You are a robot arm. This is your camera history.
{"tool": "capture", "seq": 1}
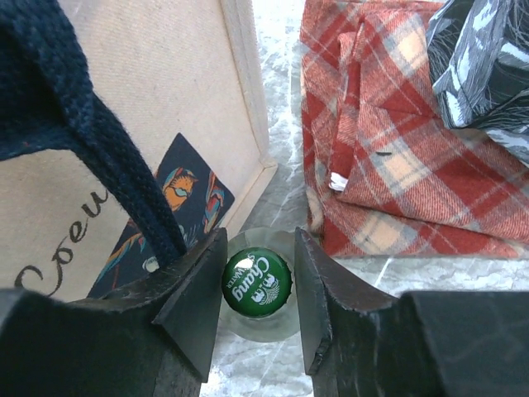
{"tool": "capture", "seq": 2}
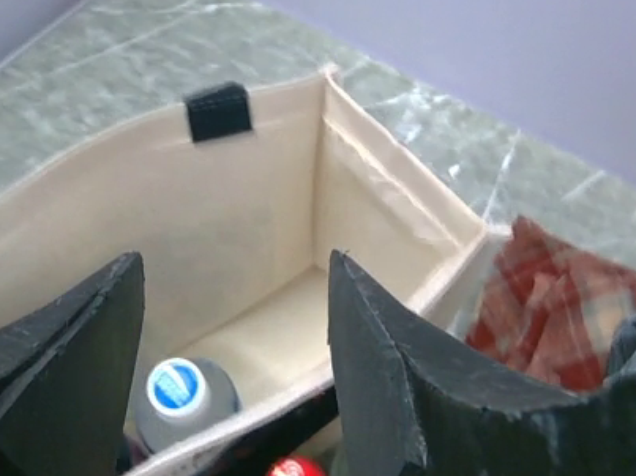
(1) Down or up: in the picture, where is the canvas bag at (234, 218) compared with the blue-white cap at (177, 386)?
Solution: Up
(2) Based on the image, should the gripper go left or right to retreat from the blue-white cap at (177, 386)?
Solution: Right
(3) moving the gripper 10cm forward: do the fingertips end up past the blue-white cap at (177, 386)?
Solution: Yes
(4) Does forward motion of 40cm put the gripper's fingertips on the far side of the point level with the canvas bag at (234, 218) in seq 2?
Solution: Yes
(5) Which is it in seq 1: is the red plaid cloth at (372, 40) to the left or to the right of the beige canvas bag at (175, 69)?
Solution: Right
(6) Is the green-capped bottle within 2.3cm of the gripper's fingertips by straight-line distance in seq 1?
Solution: No
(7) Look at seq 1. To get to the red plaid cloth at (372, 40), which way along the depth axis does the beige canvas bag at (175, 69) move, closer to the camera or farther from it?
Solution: Farther
